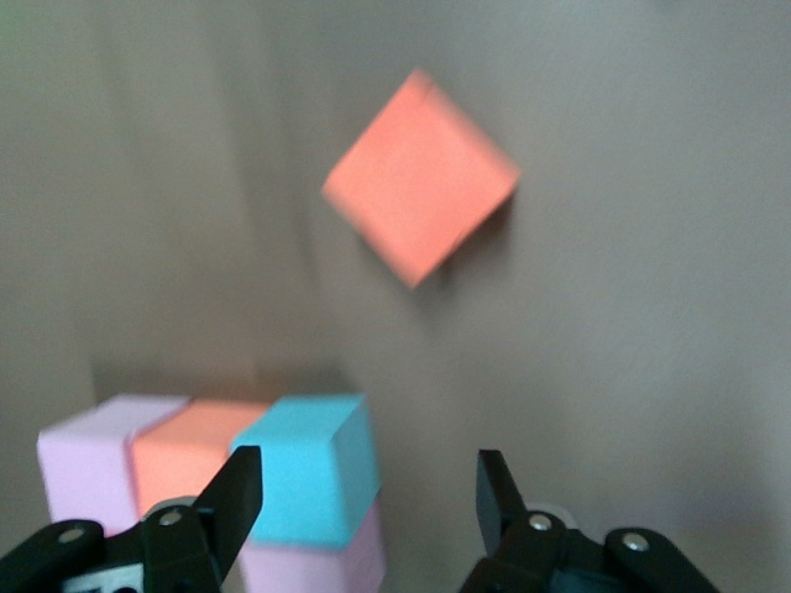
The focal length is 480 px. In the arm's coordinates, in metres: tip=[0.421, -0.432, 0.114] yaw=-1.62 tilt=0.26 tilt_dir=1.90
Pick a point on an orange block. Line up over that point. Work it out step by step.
Orange block: at (424, 176)
Going straight down, the gripper lands at: (431, 370)
Gap right in the image ≈ 0.009 m
Gap up in the image ≈ 0.106 m
Image right, in the arm's axes = (cos(yaw), sin(yaw)) = (cos(-1.62), sin(-1.62)) = (-0.049, -0.999)
Image up, in the arm's axes = (-sin(yaw), cos(yaw)) = (0.999, -0.049)
Move = gap right · image right + gap up · image up = 0.009 · (-0.049, -0.999) + 0.106 · (0.999, -0.049) = (0.105, -0.014) m
Goal = tip + move = (0.421, -0.432) + (0.105, -0.014) = (0.526, -0.446) m
Length of the move = √(0.105² + (-0.014)²) = 0.106 m
Lined up before moving (within 0.02 m)? 0.106 ≥ 0.02, so no
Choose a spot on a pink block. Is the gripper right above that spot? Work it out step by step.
Pink block: at (273, 568)
Going straight down, the gripper lands at: (431, 370)
Gap right in the image ≈ -0.077 m
Gap up in the image ≈ -0.100 m
Image right, in the arm's axes = (cos(yaw), sin(yaw)) = (cos(-1.62), sin(-1.62)) = (-0.049, -0.999)
Image up, in the arm's axes = (-sin(yaw), cos(yaw)) = (0.999, -0.049)
Move = gap right · image right + gap up · image up = -0.077 · (-0.049, -0.999) + (-0.100) · (0.999, -0.049) = (-0.096, 0.082) m
Goal = tip + move = (0.421, -0.432) + (-0.096, 0.082) = (0.325, -0.350) m
Length of the move = √((-0.096)² + 0.082²) = 0.126 m
Lined up (within 0.02 m)? 0.126 ≥ 0.02, so no
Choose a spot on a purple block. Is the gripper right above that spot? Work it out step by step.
Purple block: at (83, 451)
Going straight down, the gripper lands at: (431, 370)
Gap right in the image ≈ -0.196 m
Gap up in the image ≈ -0.044 m
Image right, in the arm's axes = (cos(yaw), sin(yaw)) = (cos(-1.62), sin(-1.62)) = (-0.049, -0.999)
Image up, in the arm's axes = (-sin(yaw), cos(yaw)) = (0.999, -0.049)
Move = gap right · image right + gap up · image up = -0.196 · (-0.049, -0.999) + (-0.044) · (0.999, -0.049) = (-0.034, 0.198) m
Goal = tip + move = (0.421, -0.432) + (-0.034, 0.198) = (0.387, -0.234) m
Length of the move = √((-0.034)² + 0.198²) = 0.201 m
Lined up (within 0.02 m)? 0.201 ≥ 0.02, so no
